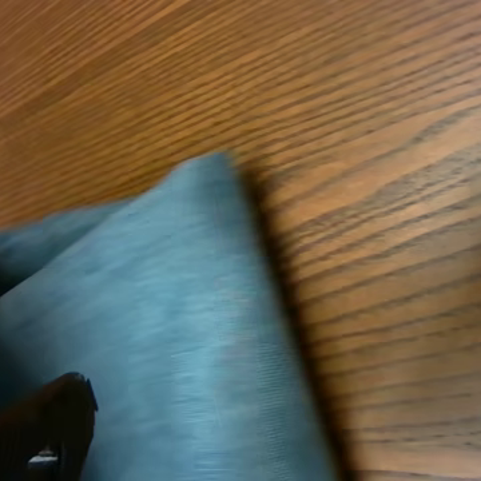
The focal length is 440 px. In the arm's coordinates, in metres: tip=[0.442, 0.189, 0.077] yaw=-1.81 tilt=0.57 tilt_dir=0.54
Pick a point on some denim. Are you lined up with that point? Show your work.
Denim: pixel (119, 293)
Spot straight below the gripper: (383, 321)
Error right in the image ~ -0.121 m
Error up in the image ~ 0.006 m
Image right, in the arm's axes = (cos(yaw), sin(yaw)) = (cos(-1.81), sin(-1.81)) = (-0.237, -0.972)
Image up, in the arm's axes = (-sin(yaw), cos(yaw)) = (0.972, -0.237)
Move = error right * image right + error up * image up = -0.121 * (-0.237, -0.972) + 0.006 * (0.972, -0.237) = (0.035, 0.116) m
Target = tip + move = (0.442, 0.189) + (0.035, 0.116) = (0.477, 0.305) m
Length of the move = sqrt(0.035**2 + 0.116**2) = 0.121 m
Lined up (within 0.02 m)? 0.121 >= 0.02, so no
